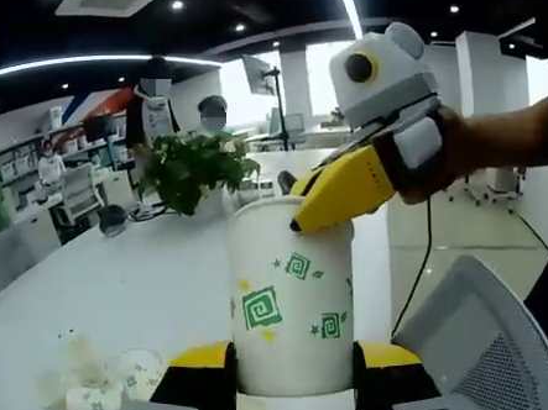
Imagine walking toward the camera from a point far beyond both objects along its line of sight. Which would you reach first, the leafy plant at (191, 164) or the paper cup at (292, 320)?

The leafy plant

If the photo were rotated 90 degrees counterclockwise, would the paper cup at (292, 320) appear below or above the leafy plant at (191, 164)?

Above

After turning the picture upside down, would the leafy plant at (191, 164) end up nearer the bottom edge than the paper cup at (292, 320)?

Yes

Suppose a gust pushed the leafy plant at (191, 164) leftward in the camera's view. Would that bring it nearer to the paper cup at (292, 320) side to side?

No

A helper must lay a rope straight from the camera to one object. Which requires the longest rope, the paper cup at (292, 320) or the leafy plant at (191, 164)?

The leafy plant

